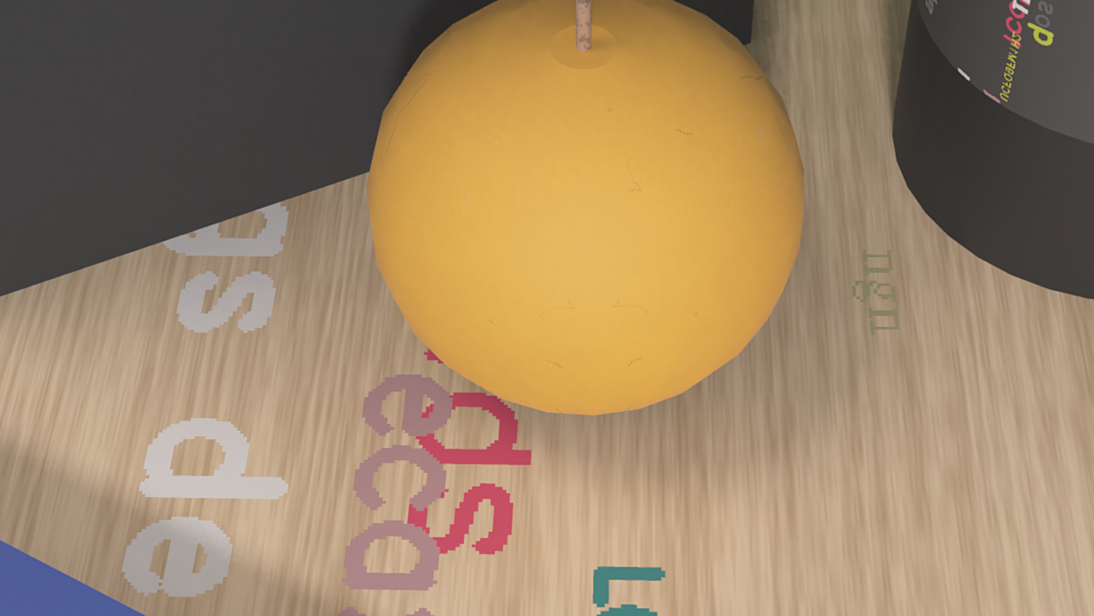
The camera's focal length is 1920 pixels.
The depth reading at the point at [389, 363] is 0.37 m.
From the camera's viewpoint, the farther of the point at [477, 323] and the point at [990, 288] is the point at [990, 288].
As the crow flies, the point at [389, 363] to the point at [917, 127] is 0.11 m.
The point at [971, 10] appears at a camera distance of 0.35 m.
